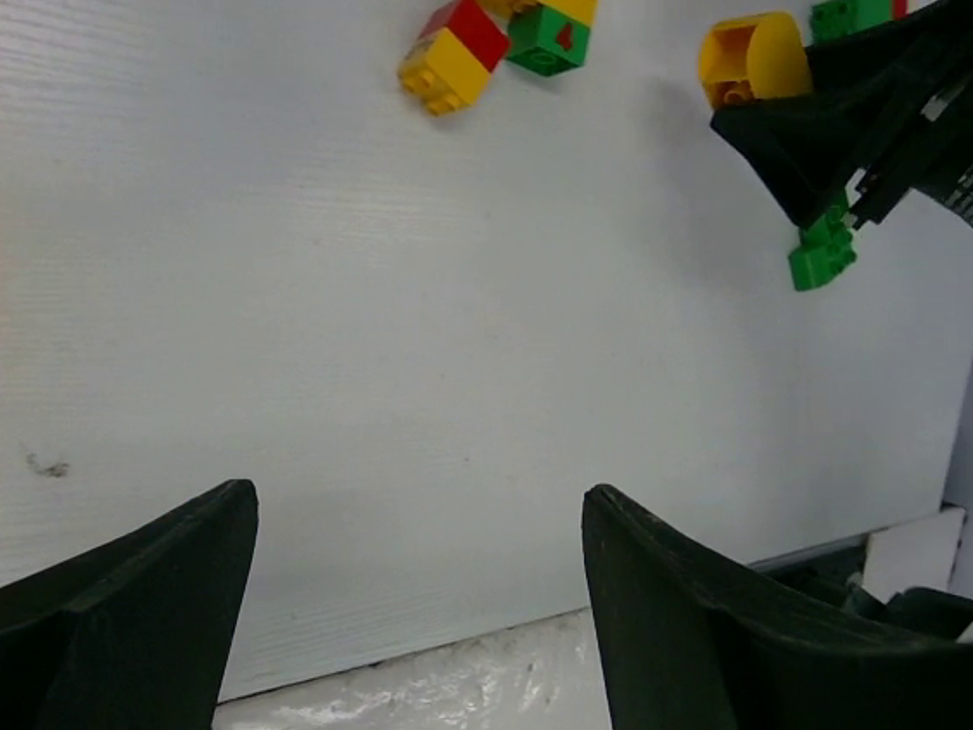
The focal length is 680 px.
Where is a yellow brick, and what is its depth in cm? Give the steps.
Position in the image: (439, 71)
Opposite edges: (414, 46), (473, 105)
Size in pixels = √((473 − 414)² + (105 − 46)²) = 83 px
Real size ≈ 3.9 cm
Distance from the camera = focal length × real size / size in pixels = 680 × 3.9 / 83 = 32.0 cm
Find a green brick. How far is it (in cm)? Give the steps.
Position in the image: (546, 40)
Opposite edges: (508, 25), (583, 58)
Size in pixels = √((583 − 508)² + (58 − 25)²) = 82 px
Real size ≈ 4.2 cm
Distance from the camera = focal length × real size / size in pixels = 680 × 4.2 / 82 = 34.8 cm
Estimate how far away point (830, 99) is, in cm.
29.2
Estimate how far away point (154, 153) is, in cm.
28.6
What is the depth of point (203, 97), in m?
0.291
